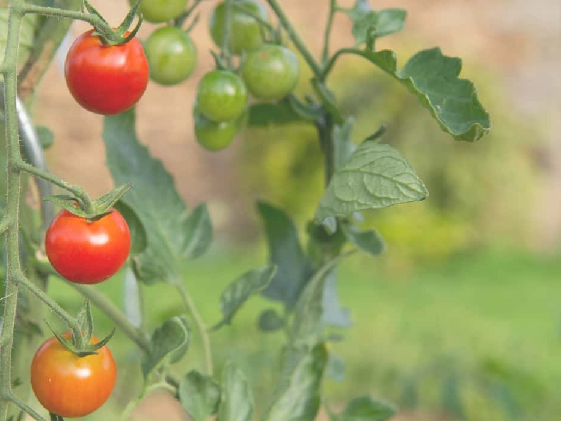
Input: How far should the jaws open to grab the ripe red tomato seen at (106, 74) in inches? Answer in a sentence.
Output: The width across the ripe red tomato seen at (106, 74) works out to 1.2 inches.
Input: Need depth of the ripe red tomato seen at (106, 74) from the camera. I need it in inches. Answer in a sentence.
Output: The camera sees the ripe red tomato seen at (106, 74) at a depth of 16.2 inches.
Input: how long is the blurred leaf seen at (153, 204)
I need it in inches. Answer in a sentence.
Output: At its longest, the blurred leaf seen at (153, 204) measures roughly 3.2 inches.
